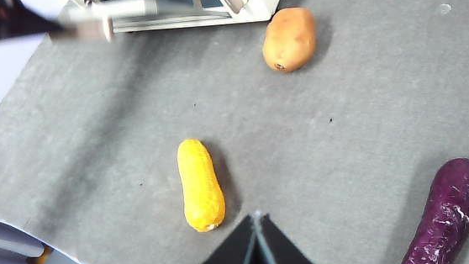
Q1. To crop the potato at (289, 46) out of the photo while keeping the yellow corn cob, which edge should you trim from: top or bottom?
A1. top

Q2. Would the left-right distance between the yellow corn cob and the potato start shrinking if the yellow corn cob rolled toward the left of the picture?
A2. no

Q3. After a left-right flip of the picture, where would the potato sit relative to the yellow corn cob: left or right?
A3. left

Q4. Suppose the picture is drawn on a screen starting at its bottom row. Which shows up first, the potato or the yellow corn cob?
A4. the yellow corn cob

